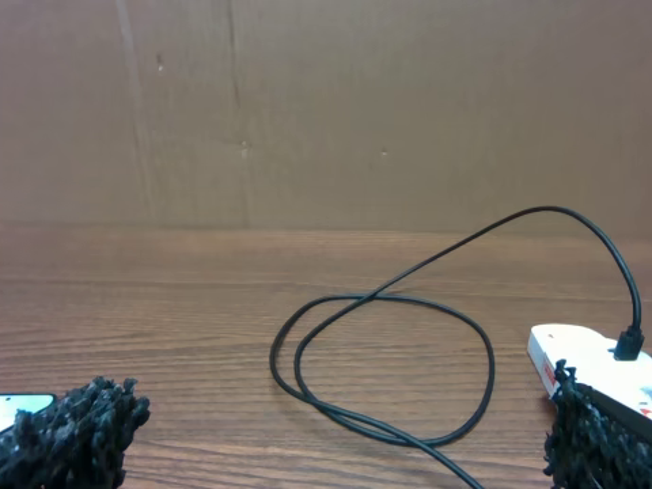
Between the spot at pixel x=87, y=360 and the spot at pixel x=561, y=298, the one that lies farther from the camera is the spot at pixel x=561, y=298.
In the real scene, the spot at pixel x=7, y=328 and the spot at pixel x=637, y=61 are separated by 75.2 centimetres, point to point.
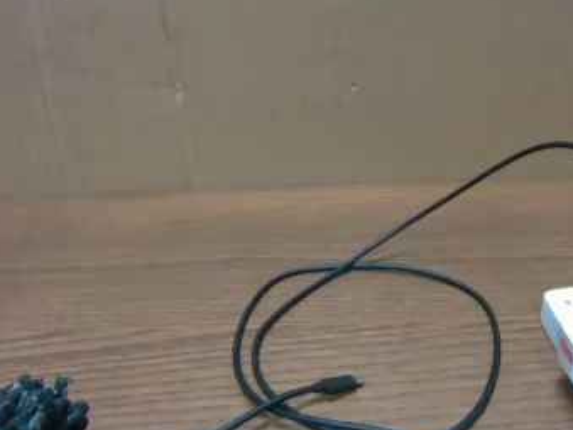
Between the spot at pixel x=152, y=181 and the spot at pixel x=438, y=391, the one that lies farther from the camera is the spot at pixel x=152, y=181.
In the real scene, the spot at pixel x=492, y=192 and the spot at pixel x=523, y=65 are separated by 13.7 centimetres, point to point.
